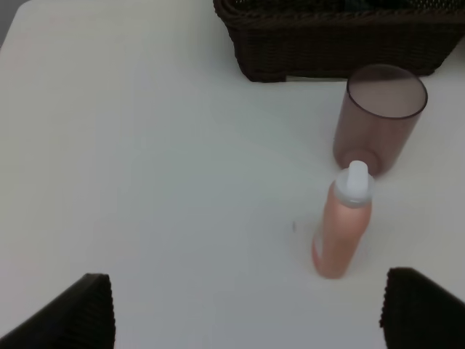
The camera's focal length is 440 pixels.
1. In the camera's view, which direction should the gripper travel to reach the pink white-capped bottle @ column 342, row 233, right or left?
right
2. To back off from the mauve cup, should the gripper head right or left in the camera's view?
left
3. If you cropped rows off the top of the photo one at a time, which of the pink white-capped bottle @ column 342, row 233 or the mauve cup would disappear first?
the mauve cup
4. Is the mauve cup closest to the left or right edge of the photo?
right
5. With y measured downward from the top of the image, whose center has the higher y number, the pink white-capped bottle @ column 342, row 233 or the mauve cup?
the pink white-capped bottle
